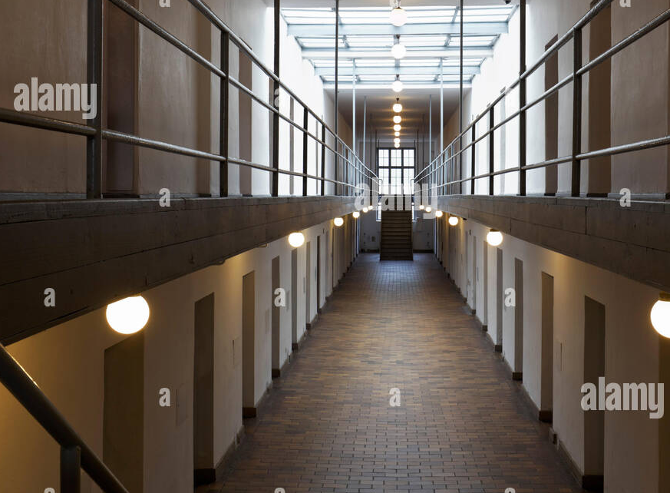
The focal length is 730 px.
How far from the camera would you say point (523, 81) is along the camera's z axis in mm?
5445

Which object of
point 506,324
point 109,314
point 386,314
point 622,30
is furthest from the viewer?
point 386,314

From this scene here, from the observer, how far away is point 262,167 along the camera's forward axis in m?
4.41

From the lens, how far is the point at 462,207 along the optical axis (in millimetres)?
9449

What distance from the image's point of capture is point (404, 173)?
36.4m

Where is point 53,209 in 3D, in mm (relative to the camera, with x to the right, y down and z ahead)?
(-735, -98, 1982)

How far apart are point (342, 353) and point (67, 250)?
10.7 metres

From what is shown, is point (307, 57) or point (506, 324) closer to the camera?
point (506, 324)

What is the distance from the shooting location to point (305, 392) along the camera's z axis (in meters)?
10.4

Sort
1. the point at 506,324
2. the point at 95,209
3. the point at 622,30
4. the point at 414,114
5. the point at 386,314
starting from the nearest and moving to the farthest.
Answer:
the point at 95,209, the point at 622,30, the point at 506,324, the point at 386,314, the point at 414,114

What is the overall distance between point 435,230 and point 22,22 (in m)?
26.6

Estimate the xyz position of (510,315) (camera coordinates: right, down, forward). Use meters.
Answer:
(2.76, 1.08, 11.29)

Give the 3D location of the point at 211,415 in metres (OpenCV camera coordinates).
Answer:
(-1.19, 1.65, 7.26)

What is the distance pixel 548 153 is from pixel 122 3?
7.55 metres

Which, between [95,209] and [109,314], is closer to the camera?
[95,209]

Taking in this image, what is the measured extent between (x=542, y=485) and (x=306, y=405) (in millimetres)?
3611

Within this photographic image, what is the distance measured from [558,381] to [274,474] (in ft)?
10.6

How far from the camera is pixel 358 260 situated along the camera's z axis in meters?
28.7

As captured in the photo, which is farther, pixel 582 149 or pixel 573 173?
pixel 582 149

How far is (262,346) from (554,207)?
6452 mm

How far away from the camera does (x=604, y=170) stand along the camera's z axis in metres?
6.99

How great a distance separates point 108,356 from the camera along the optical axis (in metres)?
5.24

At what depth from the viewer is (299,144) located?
14837 millimetres
